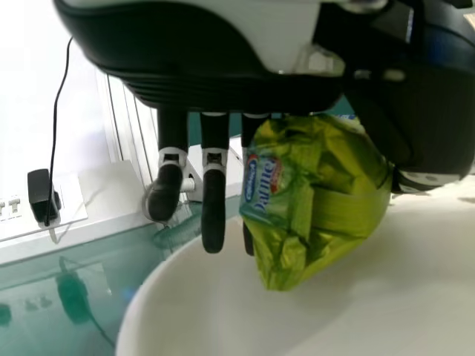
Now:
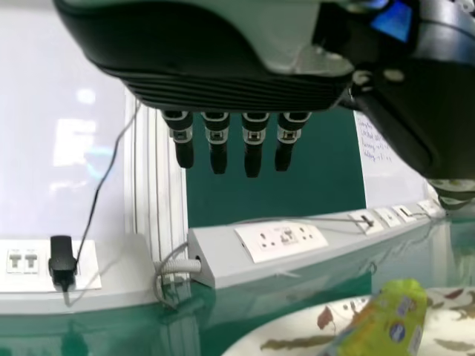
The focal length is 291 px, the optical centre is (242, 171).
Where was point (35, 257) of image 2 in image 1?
[19, 201]
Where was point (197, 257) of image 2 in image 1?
[190, 175]
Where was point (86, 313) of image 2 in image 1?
[75, 247]
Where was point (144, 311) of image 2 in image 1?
[137, 235]
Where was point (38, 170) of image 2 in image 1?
[13, 118]
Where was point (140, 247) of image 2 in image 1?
[127, 172]
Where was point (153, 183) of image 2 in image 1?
[132, 107]
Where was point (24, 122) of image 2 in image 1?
out of view
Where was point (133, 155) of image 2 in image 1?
[107, 83]
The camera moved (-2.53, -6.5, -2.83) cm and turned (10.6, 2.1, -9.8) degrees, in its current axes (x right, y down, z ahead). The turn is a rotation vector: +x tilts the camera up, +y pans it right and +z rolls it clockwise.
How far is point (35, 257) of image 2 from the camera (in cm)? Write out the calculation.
Match in image 1: (19, 201)
Lens distortion: too large to triangulate
Estimated depth: about 28.3 cm
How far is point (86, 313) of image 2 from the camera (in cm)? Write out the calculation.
Match in image 1: (75, 247)
Lens distortion: too large to triangulate
Estimated depth: about 27.7 cm
